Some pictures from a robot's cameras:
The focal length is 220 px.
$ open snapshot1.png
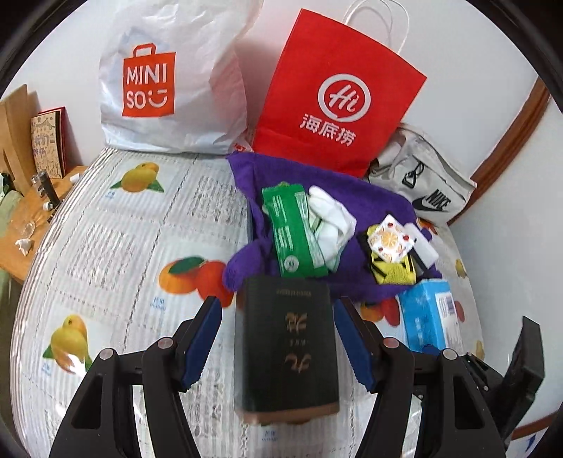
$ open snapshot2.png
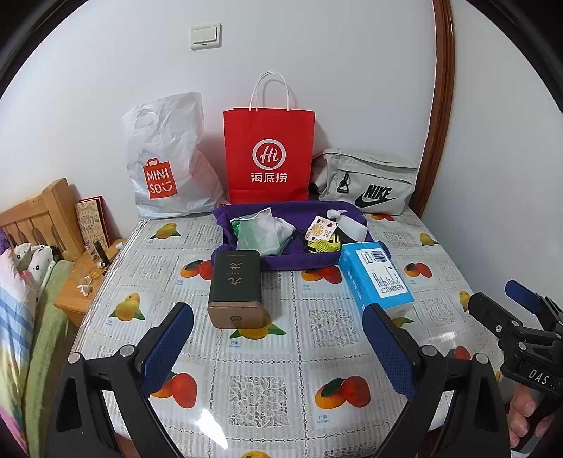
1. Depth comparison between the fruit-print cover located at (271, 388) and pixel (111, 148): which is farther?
Of the fruit-print cover located at (271, 388) and pixel (111, 148), the one farther from the camera is pixel (111, 148).
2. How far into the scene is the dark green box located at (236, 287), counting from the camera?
The depth of the dark green box located at (236, 287) is 313mm.
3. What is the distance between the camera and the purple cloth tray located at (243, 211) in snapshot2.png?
Relative to the camera, the purple cloth tray located at (243, 211) in snapshot2.png sits at a depth of 545mm.
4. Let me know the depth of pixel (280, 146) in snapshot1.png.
The z-distance from the camera to pixel (280, 146) in snapshot1.png is 355mm.
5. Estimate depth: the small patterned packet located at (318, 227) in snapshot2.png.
By my estimate, the small patterned packet located at (318, 227) in snapshot2.png is 478mm from the camera.
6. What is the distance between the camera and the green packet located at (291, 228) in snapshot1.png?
The estimated depth of the green packet located at (291, 228) in snapshot1.png from the camera is 257mm.
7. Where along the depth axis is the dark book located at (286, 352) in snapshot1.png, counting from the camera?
Looking through the camera, the dark book located at (286, 352) in snapshot1.png is about 146mm away.
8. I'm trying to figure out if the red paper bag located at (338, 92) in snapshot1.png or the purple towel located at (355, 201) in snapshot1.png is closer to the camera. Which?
Between the red paper bag located at (338, 92) in snapshot1.png and the purple towel located at (355, 201) in snapshot1.png, the one that comes first in depth is the red paper bag.
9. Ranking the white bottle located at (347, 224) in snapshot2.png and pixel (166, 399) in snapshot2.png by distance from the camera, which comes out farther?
Comparing how far the white bottle located at (347, 224) in snapshot2.png and pixel (166, 399) in snapshot2.png are from the camera, the farther is the white bottle located at (347, 224) in snapshot2.png.
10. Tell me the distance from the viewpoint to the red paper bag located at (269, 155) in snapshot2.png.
The camera is separated from the red paper bag located at (269, 155) in snapshot2.png by 521mm.
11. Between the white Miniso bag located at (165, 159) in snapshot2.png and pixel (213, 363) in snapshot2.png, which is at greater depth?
Of the two, the white Miniso bag located at (165, 159) in snapshot2.png and pixel (213, 363) in snapshot2.png, the farther is the white Miniso bag located at (165, 159) in snapshot2.png.
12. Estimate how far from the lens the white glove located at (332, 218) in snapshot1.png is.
The camera sees the white glove located at (332, 218) in snapshot1.png at a depth of 253mm.
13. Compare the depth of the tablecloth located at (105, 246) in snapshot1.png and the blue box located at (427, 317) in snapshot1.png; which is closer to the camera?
Weighing the tablecloth located at (105, 246) in snapshot1.png against the blue box located at (427, 317) in snapshot1.png for camera distance, the nearer is the tablecloth.
